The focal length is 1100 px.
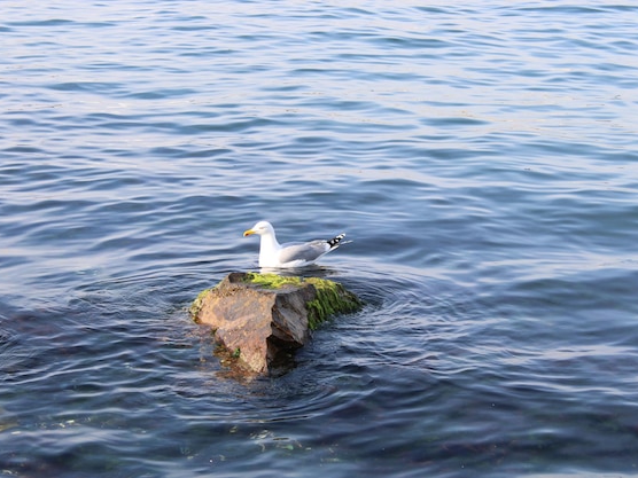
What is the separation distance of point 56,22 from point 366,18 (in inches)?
313

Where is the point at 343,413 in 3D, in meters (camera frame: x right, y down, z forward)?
(0.19, 1.32, 8.29)

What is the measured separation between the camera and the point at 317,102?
1989cm

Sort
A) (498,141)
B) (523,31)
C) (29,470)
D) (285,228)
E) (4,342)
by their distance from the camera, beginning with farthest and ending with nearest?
(523,31) > (498,141) > (285,228) > (4,342) > (29,470)

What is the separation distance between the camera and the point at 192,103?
1963 centimetres

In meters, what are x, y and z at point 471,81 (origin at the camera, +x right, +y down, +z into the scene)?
(2.99, -3.09, 21.58)

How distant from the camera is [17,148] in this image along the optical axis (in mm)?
16690

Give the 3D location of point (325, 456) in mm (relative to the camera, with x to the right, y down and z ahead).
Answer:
(44, 1528, 7676)

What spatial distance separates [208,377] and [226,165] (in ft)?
25.0

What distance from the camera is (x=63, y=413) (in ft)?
26.9

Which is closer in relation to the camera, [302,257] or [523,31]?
[302,257]

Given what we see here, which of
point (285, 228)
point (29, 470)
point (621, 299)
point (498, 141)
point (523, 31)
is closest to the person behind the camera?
point (29, 470)

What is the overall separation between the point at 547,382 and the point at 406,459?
1908mm

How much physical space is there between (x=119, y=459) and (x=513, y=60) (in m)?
17.9

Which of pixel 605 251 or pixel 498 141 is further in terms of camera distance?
pixel 498 141

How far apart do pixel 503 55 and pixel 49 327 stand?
1646cm

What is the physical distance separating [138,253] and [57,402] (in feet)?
13.5

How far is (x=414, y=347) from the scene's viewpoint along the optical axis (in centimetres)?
962

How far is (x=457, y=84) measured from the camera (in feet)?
70.1

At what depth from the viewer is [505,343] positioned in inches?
392

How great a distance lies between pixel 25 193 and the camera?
47.8 feet

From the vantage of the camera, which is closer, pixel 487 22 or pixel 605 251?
pixel 605 251

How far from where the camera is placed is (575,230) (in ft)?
44.7
